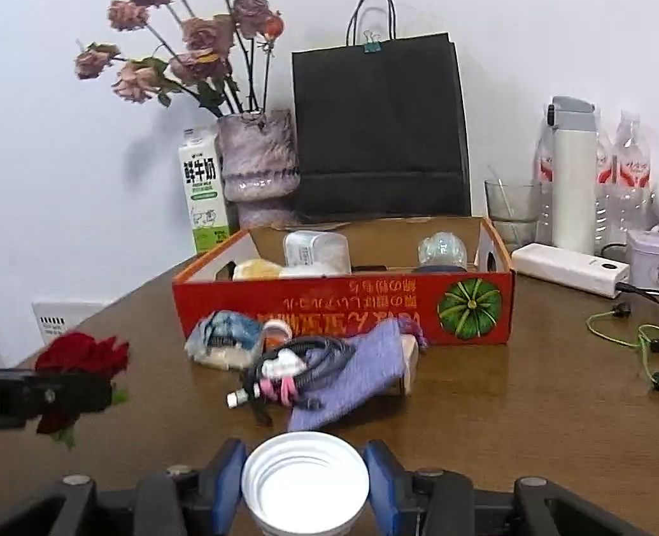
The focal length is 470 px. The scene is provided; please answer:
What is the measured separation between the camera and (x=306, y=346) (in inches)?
16.16

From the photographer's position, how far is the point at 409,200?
0.68 m

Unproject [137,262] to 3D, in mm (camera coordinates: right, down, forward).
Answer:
(-444, -22, 1040)

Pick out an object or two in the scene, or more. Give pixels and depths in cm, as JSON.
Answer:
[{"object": "red box", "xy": [342, 308], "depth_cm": 42.3}, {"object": "white cap", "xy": [304, 487], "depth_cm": 10.9}]

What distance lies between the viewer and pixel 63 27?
904 millimetres

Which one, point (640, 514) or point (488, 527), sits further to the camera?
point (640, 514)

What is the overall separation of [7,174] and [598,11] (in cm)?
144.4

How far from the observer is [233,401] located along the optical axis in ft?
1.14

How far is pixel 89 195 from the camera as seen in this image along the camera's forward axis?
1032 millimetres

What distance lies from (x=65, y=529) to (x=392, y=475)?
0.07 meters

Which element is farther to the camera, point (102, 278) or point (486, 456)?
point (102, 278)

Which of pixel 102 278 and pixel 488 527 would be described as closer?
pixel 488 527

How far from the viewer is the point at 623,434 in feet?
0.87

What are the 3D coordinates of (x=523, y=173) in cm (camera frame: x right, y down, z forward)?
(30.8, -15.8, 70.5)

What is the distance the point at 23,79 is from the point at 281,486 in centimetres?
131.8

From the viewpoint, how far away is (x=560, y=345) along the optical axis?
1.286 feet

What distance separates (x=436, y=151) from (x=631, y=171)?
0.30 metres

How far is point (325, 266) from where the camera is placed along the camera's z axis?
523 millimetres
